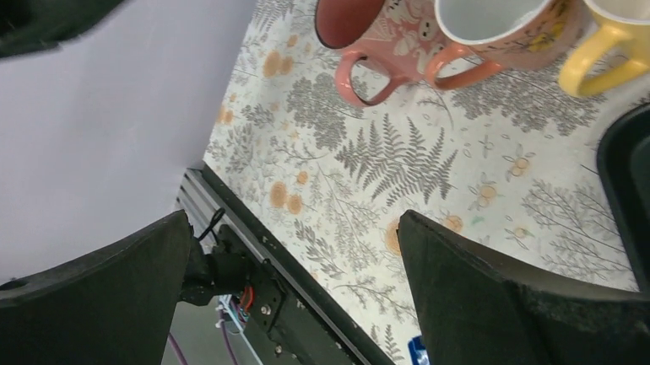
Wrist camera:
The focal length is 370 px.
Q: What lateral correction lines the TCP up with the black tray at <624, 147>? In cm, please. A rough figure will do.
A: Just about 23 centimetres right.
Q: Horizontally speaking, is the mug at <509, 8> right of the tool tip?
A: yes
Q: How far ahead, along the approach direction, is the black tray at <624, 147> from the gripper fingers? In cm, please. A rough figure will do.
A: The black tray at <624, 147> is 9 centimetres ahead.
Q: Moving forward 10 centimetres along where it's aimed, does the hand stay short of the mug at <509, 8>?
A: yes
